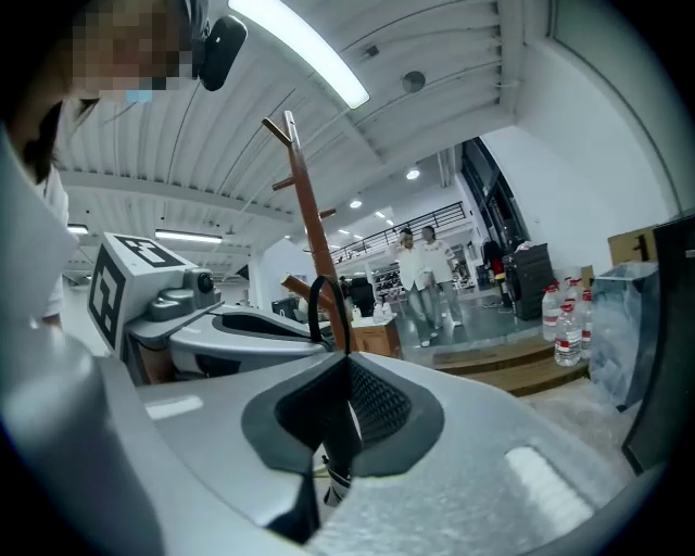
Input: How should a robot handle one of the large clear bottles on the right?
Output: Grip it firmly and keep it upright.
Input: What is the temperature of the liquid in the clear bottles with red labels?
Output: I can't tell the liquid's temperature from a photo.
Input: i need the depth for the coat stand seen at (308, 228)
(in inches)
Output: 10.5 in
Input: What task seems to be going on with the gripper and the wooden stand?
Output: The gripper seems to be handling a dark loop near a wooden stand with pegs, perhaps to hang something on it or take it off.
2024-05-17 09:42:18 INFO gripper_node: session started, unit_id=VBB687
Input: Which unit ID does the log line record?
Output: The log line records the unit ID VBB687.
